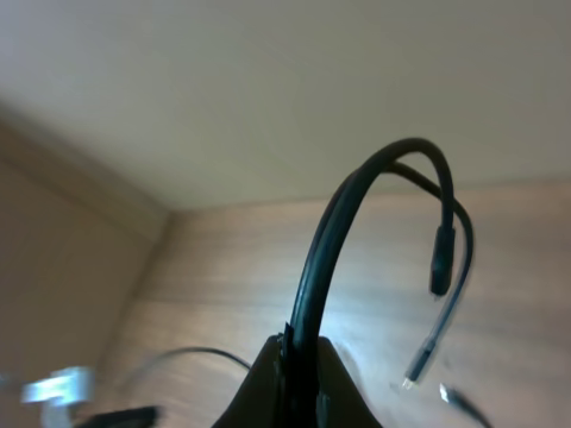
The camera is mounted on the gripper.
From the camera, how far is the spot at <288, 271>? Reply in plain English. About 77.6 cm from the camera.
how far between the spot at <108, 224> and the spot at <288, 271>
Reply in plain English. Roughly 57.1 cm.
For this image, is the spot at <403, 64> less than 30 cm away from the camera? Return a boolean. false
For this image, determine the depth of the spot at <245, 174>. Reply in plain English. The camera is 83.8 cm from the spot at <245, 174>.
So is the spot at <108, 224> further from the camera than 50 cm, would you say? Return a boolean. true
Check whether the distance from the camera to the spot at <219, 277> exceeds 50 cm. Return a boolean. true
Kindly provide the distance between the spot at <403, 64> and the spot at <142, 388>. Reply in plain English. Somewhere around 83.8 cm.
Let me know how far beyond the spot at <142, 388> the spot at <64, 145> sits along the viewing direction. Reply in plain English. The spot at <64, 145> is 13.8 cm farther back.
